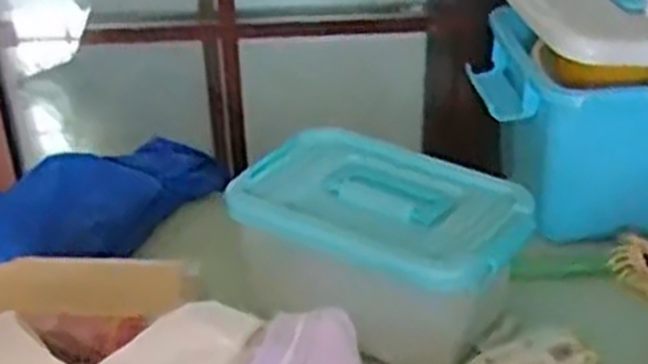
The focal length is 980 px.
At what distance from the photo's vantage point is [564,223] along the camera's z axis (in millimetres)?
790

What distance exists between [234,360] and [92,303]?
0.19 m

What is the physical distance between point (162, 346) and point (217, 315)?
0.131 feet

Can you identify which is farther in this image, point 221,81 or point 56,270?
point 221,81

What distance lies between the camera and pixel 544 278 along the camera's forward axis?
0.75 metres

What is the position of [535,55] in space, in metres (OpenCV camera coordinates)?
(0.178, -0.106, 0.830)

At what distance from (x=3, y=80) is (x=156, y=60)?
222mm

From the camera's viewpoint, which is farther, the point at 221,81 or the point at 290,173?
the point at 221,81

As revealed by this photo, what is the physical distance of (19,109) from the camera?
104.3 cm

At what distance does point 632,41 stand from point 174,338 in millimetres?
413

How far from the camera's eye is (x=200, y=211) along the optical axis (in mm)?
842

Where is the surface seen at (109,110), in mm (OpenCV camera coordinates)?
(-248, -81, 1163)

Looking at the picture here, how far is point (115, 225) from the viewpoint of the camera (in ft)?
2.67

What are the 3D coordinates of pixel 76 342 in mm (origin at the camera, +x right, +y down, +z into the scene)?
(-166, 108, 658)

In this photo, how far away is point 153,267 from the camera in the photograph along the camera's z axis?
677 millimetres

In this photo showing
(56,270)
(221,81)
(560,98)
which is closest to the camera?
(56,270)

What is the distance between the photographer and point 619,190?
78.1cm

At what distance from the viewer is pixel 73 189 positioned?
821 millimetres

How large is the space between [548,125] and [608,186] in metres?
0.07

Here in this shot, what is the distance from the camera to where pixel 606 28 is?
0.75 metres

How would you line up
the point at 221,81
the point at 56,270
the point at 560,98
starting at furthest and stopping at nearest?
the point at 221,81
the point at 560,98
the point at 56,270
